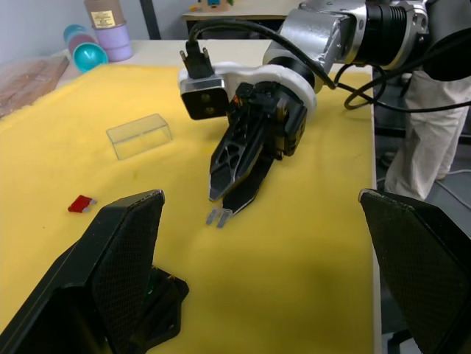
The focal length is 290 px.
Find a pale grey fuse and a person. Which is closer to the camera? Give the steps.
Pale grey fuse: at (218, 217), depth ~ 23.5 cm
Person: at (430, 133), depth ~ 94.8 cm
Compare the depths: 23.5 < 94.8
Closer: pale grey fuse
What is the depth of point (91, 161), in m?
0.319
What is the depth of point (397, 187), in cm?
112.0
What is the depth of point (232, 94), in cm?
25.8
